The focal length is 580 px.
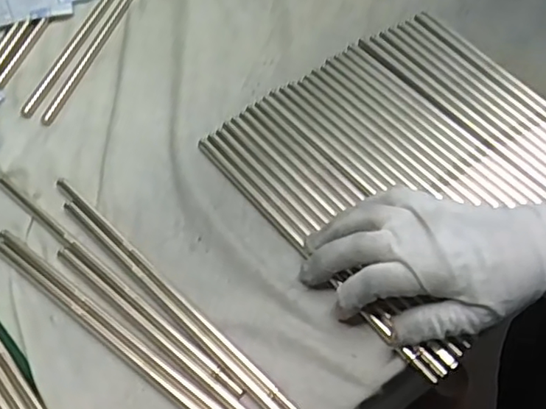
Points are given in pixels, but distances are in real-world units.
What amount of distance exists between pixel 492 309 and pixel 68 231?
0.28m

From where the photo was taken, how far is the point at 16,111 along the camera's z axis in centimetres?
46.3

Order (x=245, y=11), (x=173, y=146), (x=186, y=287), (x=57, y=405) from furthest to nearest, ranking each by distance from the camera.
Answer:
(x=245, y=11) → (x=173, y=146) → (x=186, y=287) → (x=57, y=405)

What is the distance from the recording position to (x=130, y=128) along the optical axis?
450mm

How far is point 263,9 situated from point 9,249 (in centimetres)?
29.7

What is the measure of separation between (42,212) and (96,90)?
11.7cm

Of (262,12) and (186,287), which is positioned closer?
(186,287)

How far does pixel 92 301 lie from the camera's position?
1.225ft

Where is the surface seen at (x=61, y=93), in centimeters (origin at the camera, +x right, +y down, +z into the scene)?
(-16.8, -8.7, 47.0)

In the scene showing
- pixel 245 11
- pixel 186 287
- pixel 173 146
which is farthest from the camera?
pixel 245 11

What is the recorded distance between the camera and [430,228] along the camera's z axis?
349mm

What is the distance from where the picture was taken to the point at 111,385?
13.65 inches

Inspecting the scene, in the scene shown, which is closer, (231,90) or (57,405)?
(57,405)

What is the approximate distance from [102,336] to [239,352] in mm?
87

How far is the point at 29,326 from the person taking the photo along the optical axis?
0.37m

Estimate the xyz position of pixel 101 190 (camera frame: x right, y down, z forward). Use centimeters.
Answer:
(-12.3, -1.0, 42.0)

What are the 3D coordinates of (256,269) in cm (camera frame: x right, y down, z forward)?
(-1.1, 4.3, 38.3)

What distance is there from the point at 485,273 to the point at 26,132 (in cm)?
34.5

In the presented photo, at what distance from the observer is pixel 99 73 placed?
0.48m

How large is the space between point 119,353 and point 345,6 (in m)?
0.36

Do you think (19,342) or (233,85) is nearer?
(19,342)

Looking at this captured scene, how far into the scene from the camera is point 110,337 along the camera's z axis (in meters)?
0.36

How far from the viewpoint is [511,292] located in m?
0.33
